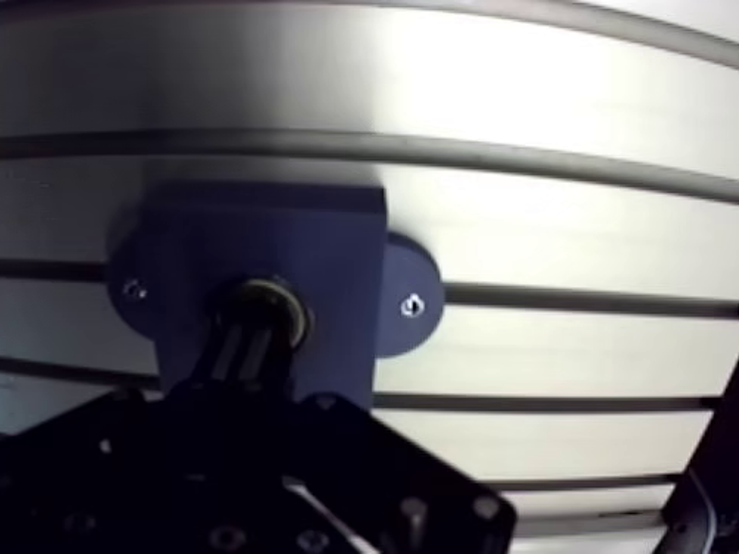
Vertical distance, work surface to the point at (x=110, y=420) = 0.083 metres
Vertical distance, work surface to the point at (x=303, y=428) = 0.079 metres
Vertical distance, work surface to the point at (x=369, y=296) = 0.023 metres
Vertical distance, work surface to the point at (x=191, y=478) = 0.104 metres
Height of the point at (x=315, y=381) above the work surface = 0.024 metres
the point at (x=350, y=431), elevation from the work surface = 0.083 metres
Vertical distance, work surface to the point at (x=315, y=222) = 0.022 metres
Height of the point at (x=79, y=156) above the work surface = 0.000 metres
